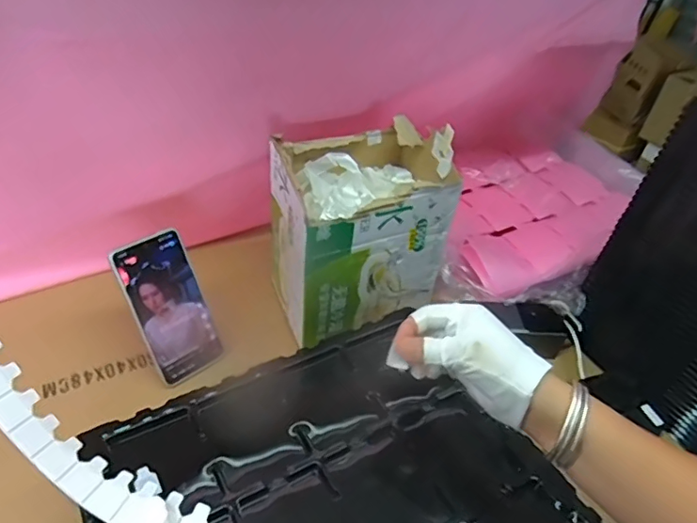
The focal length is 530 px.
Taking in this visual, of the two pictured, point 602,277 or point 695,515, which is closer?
point 695,515

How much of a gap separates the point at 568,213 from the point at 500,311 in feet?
0.882

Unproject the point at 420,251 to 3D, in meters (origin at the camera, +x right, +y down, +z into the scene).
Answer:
(0.085, -0.012, 0.620)

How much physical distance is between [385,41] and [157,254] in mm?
462

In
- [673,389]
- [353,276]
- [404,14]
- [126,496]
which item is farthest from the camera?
[404,14]

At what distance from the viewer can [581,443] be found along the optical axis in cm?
39.0

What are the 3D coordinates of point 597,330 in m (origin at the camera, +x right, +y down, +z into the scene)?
(0.327, 0.091, 0.691)

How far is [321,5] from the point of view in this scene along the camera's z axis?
28.13 inches

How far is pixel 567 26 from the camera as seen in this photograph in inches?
30.54

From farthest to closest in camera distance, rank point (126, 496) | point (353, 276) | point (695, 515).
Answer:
point (353, 276) → point (695, 515) → point (126, 496)

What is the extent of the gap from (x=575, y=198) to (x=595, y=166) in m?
0.211

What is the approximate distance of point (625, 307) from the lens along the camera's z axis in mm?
681

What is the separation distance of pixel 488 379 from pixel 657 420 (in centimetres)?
31.1

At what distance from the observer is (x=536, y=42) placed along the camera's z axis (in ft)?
2.643

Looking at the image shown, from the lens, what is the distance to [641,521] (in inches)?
15.21

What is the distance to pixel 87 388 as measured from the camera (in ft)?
1.949

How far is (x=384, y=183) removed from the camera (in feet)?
2.097

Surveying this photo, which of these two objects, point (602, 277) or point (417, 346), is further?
point (602, 277)

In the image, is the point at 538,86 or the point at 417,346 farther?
the point at 538,86

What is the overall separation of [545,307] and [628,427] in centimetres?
30.3

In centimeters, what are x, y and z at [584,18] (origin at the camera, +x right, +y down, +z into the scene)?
(33.9, -34.9, 75.7)

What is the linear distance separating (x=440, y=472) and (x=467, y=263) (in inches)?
10.55

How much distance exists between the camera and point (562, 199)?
2.792 ft
